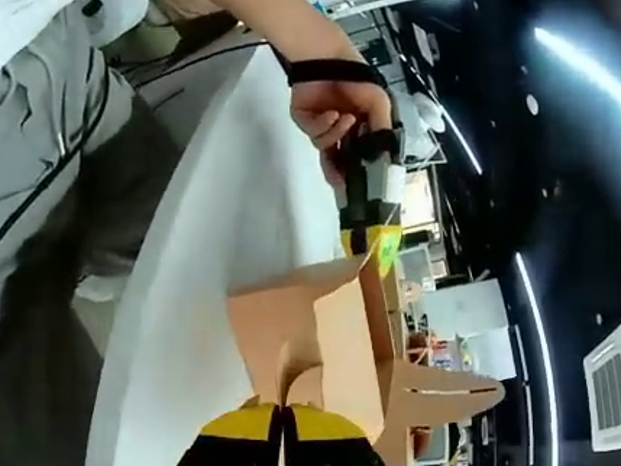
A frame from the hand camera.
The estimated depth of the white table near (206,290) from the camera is 167 mm.
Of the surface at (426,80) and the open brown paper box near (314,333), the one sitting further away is the surface at (426,80).
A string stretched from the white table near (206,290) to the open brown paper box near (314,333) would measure 67 mm.
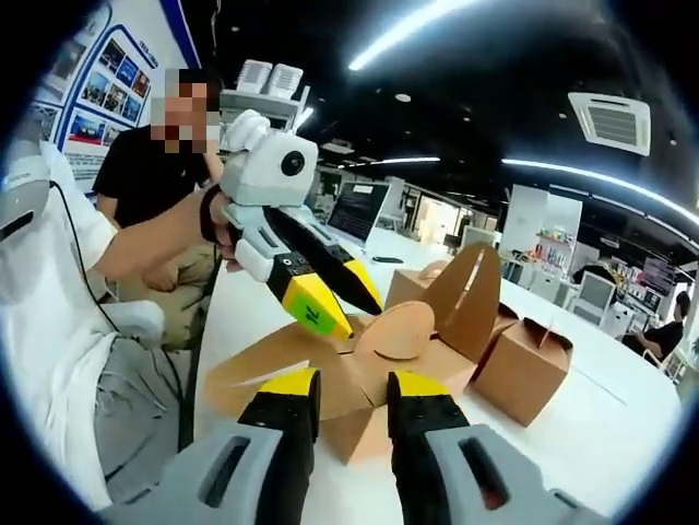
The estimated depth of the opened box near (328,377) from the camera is 119 mm.
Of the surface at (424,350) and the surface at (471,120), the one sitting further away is the surface at (471,120).
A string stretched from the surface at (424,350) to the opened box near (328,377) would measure 66 mm.
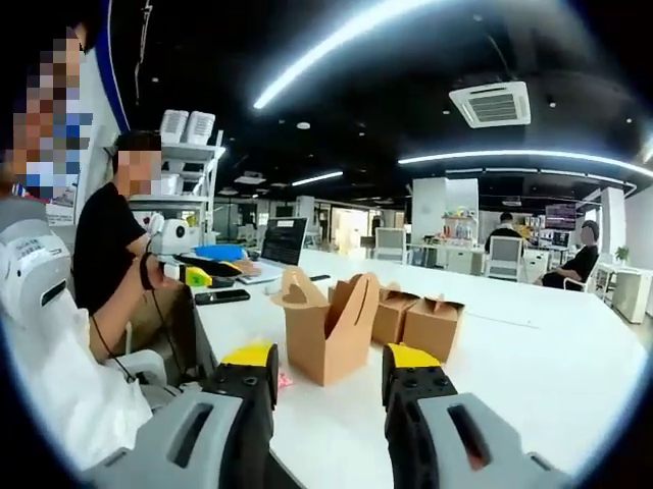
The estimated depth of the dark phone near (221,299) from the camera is 548 mm.
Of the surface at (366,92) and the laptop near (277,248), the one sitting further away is the surface at (366,92).
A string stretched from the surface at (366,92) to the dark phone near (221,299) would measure 2786 mm.
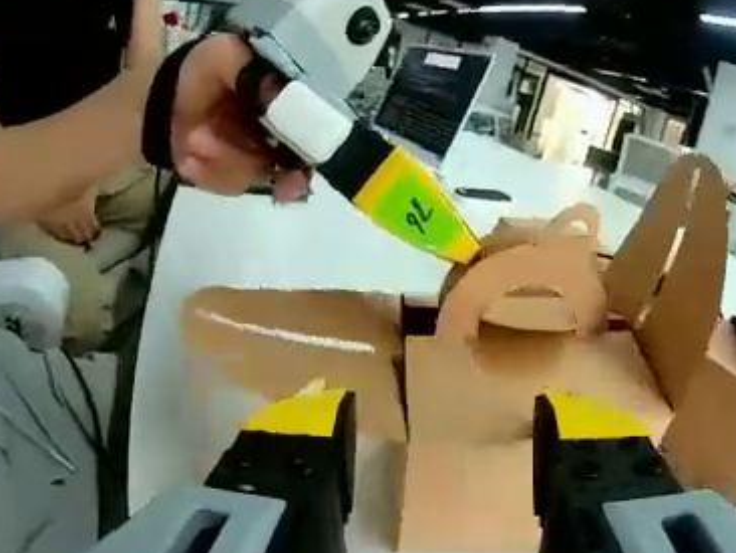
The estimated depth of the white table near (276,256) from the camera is 382 mm.
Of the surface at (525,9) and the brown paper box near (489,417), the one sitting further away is the surface at (525,9).
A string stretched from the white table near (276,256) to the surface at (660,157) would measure 2772 mm.
